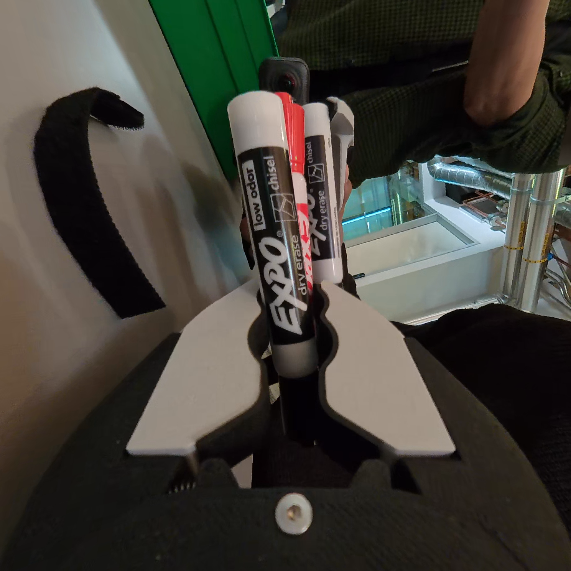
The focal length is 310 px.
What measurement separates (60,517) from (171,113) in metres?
0.297

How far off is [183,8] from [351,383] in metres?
0.380

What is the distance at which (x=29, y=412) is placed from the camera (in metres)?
0.086

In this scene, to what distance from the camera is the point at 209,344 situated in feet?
0.297

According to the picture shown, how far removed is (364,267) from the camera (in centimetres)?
366.4

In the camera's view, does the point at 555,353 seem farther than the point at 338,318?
Yes

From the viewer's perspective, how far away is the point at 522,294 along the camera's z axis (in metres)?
2.784

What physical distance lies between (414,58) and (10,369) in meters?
0.440

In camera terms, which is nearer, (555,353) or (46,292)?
(46,292)

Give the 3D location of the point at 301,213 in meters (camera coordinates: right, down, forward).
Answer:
(0.006, -0.026, 0.115)

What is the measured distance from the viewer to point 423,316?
11.113 ft

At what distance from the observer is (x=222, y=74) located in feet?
1.104

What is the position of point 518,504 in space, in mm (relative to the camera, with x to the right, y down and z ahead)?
(41, 39, 51)

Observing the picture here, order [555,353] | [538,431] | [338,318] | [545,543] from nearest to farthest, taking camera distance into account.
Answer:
[545,543] → [338,318] → [538,431] → [555,353]

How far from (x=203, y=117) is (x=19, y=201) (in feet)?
0.995

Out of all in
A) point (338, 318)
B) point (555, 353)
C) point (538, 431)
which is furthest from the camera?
point (555, 353)

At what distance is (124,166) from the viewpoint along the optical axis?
17.5 centimetres

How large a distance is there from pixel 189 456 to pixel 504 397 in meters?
0.317

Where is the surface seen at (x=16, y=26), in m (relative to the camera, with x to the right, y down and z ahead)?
(-0.103, -0.099, 0.130)

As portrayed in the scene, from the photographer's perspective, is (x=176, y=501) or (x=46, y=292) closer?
(x=176, y=501)

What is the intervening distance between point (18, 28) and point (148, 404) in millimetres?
156

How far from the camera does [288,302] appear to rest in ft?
0.352

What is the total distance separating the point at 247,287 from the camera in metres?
0.120
